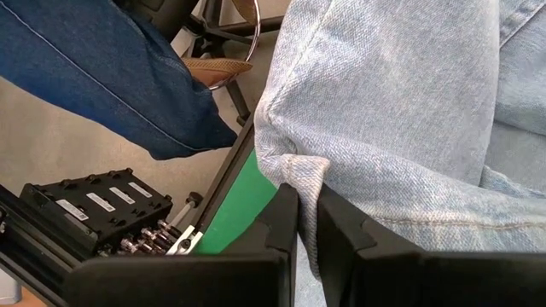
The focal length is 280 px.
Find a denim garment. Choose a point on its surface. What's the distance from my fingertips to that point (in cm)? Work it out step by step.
Where the fingertips would meet: at (300, 201), depth ≈ 10.9 cm
Denim garment: at (88, 58), depth ≈ 43.4 cm
Ahead = object depth - fingertip depth = 43.4 - 10.9 = 32.5 cm
Right of the fingertips ≈ -30.4 cm
Down from the fingertips ≈ -17.0 cm
Total distance = sqrt(ahead^2 + right^2 + down^2) = sqrt(32.5^2 + (-30.4)^2 + (-17.0)^2) = 47.6 cm
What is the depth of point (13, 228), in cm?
34.3
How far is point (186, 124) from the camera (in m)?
0.523
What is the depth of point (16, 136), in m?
1.457
